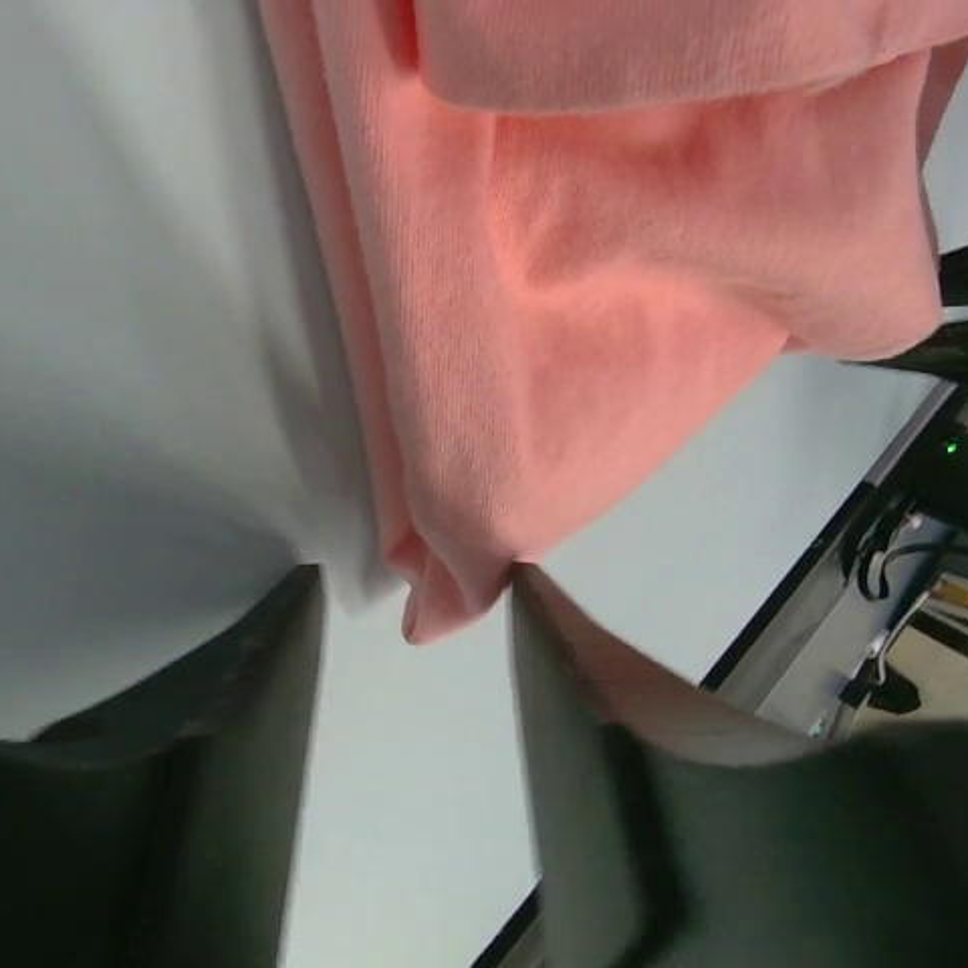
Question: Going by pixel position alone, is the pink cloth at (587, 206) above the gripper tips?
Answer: Yes

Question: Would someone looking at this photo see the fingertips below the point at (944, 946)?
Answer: No

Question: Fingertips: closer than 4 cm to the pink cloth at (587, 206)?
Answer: No

